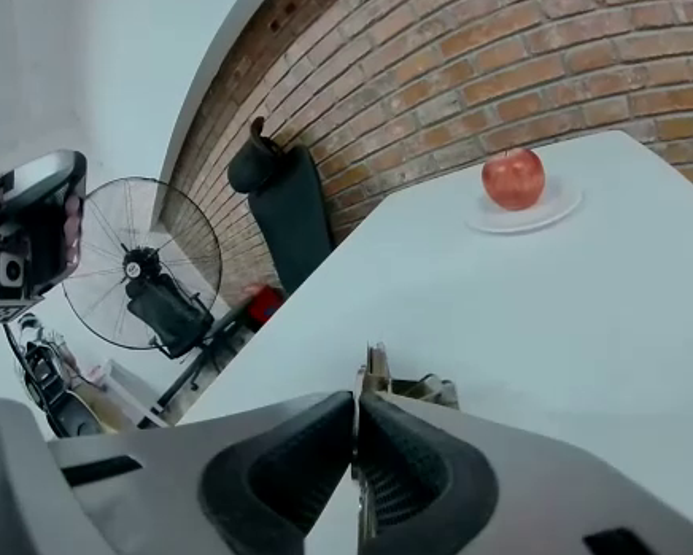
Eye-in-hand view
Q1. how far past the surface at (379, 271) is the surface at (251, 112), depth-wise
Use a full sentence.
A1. How much farther the surface at (251, 112) is than the surface at (379, 271) from the camera: 411 mm.

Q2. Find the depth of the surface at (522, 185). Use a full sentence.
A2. The surface at (522, 185) sits 237 mm from the camera.

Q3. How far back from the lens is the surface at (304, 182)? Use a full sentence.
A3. From the look of it, the surface at (304, 182) is 659 mm from the camera.

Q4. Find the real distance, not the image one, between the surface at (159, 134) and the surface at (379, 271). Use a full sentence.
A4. The Euclidean distance from the surface at (159, 134) to the surface at (379, 271) measures 1320 mm.

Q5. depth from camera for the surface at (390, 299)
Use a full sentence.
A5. The surface at (390, 299) has a depth from the camera of 284 mm.

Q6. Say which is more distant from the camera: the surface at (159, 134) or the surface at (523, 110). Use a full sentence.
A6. Comparing how far the surface at (159, 134) and the surface at (523, 110) are from the camera, the farther is the surface at (159, 134).

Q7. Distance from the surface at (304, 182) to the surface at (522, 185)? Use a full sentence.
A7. The real-world distance between the surface at (522, 185) and the surface at (304, 182) is approximately 558 mm.

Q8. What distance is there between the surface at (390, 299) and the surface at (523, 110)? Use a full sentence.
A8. A string stretched from the surface at (390, 299) to the surface at (523, 110) would measure 526 mm.

